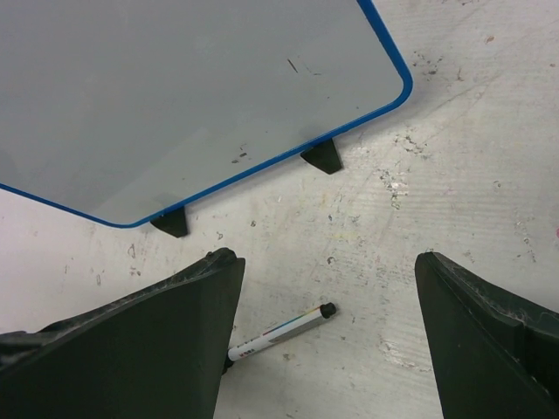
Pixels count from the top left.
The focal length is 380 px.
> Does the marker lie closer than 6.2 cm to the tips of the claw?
no
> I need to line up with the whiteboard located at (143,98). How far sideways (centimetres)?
11.2 cm left.
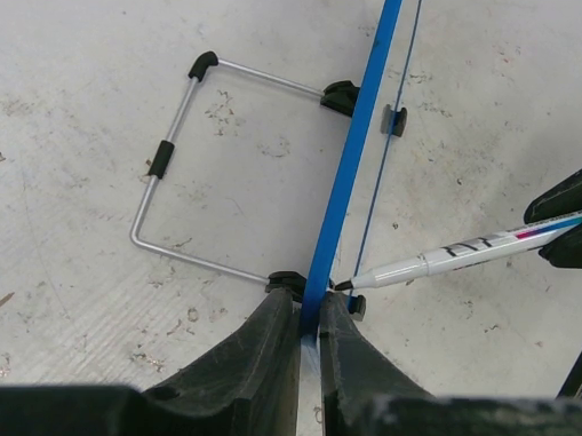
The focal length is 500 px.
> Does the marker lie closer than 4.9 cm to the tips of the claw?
no
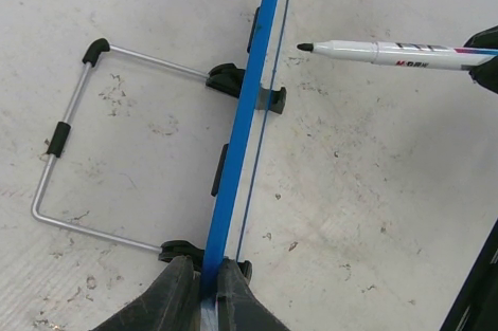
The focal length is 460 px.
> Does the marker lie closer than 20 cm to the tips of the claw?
yes
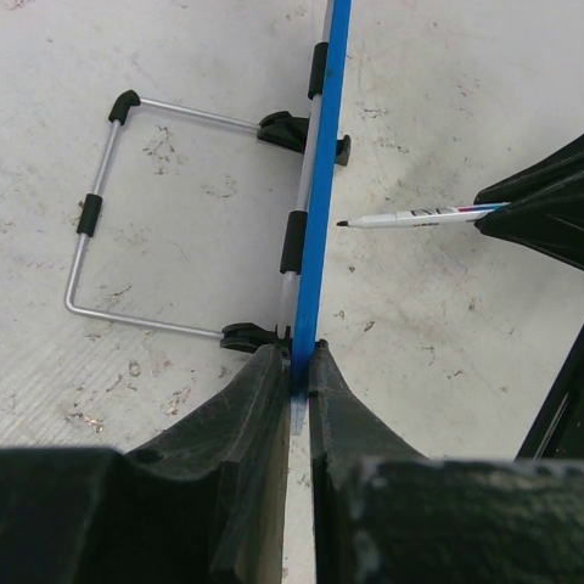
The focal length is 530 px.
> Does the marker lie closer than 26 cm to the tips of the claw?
yes
